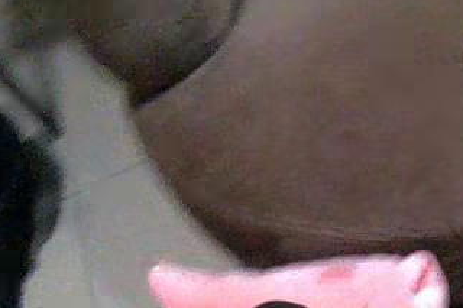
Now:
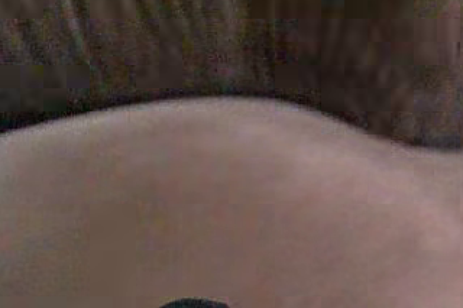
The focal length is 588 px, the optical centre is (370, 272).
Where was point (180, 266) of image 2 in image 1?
out of view
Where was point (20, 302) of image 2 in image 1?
[425, 26]
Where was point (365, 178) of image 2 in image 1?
out of view
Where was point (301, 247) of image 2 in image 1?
out of view
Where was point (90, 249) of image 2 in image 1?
out of view
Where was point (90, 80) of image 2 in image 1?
out of view
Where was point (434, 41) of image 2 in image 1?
out of view
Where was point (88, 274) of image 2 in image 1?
out of view
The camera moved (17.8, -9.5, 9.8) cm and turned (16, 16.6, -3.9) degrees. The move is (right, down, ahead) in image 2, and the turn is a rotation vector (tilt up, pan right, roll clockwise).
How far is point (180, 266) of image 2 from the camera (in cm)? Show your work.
Same point in image 1: out of view, so can't triangulate
Depth ≈ 49.6 cm
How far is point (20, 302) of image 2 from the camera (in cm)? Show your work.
Same point in image 1: (425, 26)
Lens distortion: small
Without the rotation = (425, 26) rotated by (-16, -16.6, 3.9) degrees = (265, 200)
Shift in x = 265 - 20 = 245 px
Pixels from centre = 265 - 370 = -105 px
Depth = (focal length * move right - pixels from centre * move ahead) / shift = (588 * 17.8 - (-105) * 9.8) / 245 = (10466.4 - (-1029)) / 245 = 11495.4 / 245 = 46.9 cm
